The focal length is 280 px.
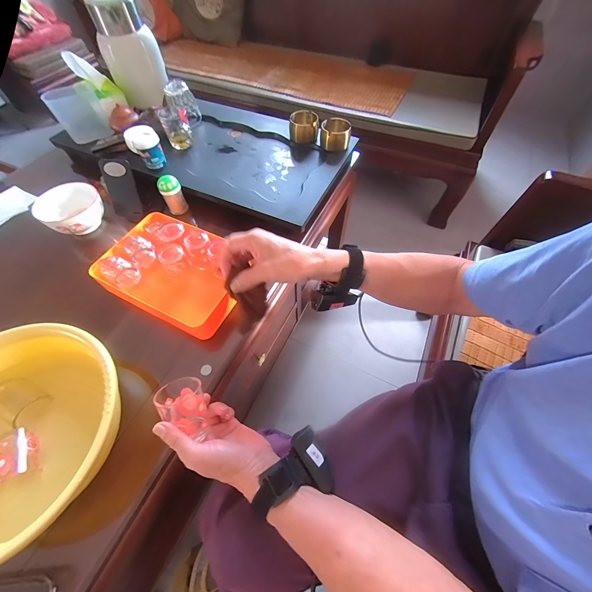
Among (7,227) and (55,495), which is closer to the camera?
(55,495)

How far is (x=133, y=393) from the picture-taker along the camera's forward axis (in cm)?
51.5

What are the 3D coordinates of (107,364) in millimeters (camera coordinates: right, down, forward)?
(-271, 98, 397)

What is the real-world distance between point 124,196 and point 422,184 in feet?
3.92

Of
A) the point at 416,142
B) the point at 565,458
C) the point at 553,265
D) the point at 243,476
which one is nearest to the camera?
the point at 565,458

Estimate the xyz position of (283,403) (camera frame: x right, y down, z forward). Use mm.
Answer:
(-51, 443, 1131)

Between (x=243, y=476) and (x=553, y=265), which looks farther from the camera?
(x=243, y=476)

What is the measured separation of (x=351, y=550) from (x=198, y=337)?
37.8cm

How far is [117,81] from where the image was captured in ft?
2.58

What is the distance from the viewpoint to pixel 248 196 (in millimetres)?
638

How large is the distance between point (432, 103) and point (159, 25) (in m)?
1.53

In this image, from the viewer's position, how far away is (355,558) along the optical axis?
0.879 feet

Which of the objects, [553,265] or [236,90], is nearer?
[553,265]

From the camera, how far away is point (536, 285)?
10.49 inches

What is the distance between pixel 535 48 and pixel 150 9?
6.076 feet

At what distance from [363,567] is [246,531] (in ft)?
0.47

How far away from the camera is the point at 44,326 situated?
429mm

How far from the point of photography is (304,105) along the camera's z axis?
4.036 ft

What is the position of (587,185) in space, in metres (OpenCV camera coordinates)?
(0.603, -0.229, 0.571)

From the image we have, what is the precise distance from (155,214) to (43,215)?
0.25 m

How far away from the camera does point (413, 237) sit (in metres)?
1.38

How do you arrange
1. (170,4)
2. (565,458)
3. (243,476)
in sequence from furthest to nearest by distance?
(170,4), (243,476), (565,458)

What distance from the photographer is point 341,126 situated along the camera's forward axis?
72.4 centimetres
